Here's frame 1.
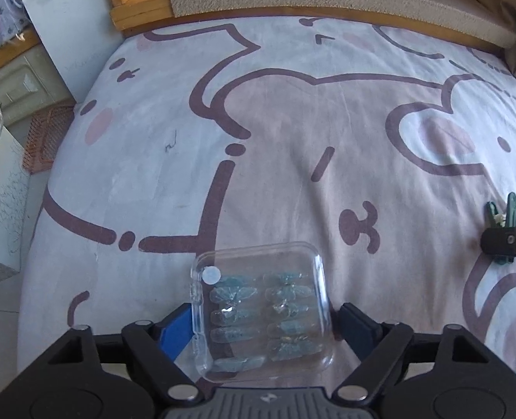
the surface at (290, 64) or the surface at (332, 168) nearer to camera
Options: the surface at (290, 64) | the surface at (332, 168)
the surface at (332, 168)
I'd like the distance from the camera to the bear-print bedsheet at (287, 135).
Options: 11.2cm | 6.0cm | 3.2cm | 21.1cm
21.1cm
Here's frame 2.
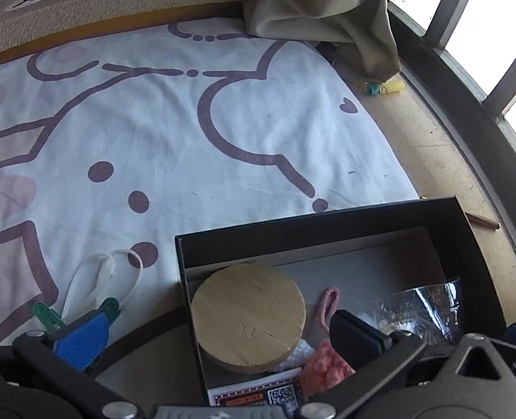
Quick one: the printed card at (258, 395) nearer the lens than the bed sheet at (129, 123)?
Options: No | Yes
Yes
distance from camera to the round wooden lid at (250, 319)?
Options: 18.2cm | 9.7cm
18.2cm
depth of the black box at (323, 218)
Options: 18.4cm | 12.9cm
18.4cm
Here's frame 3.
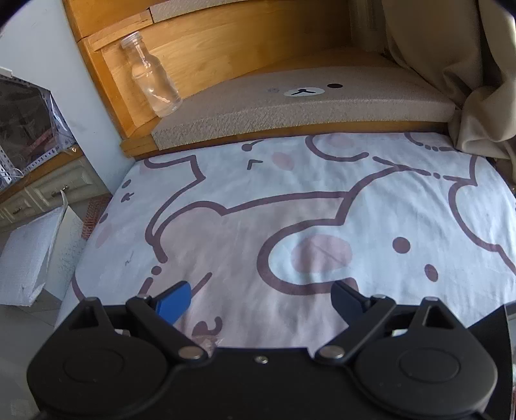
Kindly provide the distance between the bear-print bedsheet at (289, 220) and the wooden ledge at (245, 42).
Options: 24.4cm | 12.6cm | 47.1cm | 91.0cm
47.1cm
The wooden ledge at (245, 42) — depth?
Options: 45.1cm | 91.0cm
45.1cm
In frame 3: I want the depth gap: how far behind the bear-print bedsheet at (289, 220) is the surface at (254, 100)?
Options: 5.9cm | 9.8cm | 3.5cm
9.8cm
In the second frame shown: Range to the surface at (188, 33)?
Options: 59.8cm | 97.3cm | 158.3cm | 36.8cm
36.8cm
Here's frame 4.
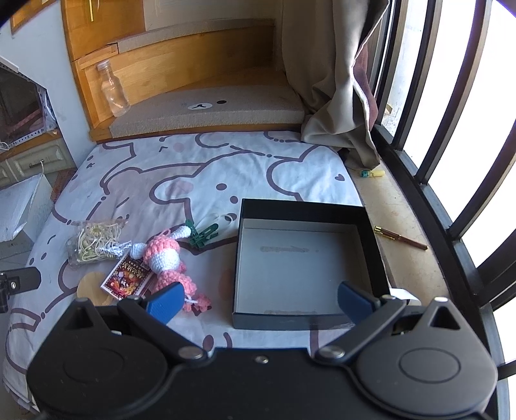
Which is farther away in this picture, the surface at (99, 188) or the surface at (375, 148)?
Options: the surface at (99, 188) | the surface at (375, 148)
the surface at (375, 148)
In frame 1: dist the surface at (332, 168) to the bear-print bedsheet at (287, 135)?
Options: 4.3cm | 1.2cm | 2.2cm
4.3cm
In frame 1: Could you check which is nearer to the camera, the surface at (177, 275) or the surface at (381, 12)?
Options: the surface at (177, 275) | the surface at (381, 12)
the surface at (177, 275)
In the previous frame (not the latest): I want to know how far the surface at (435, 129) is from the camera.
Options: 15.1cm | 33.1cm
33.1cm
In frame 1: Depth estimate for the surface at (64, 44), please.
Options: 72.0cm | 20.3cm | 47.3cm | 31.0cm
31.0cm
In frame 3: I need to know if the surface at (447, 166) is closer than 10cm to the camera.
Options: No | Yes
No
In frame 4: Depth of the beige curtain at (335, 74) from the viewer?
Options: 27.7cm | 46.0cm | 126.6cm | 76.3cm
46.0cm
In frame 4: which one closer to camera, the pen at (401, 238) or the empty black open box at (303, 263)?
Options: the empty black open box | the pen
the empty black open box
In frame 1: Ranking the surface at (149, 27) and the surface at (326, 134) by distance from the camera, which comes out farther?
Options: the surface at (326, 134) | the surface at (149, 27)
the surface at (149, 27)
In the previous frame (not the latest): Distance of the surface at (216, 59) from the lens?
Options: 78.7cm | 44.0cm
44.0cm
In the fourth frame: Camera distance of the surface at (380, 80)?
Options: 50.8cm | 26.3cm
50.8cm
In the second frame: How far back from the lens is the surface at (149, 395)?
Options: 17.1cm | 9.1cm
17.1cm
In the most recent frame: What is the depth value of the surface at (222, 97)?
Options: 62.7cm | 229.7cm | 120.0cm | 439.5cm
62.7cm
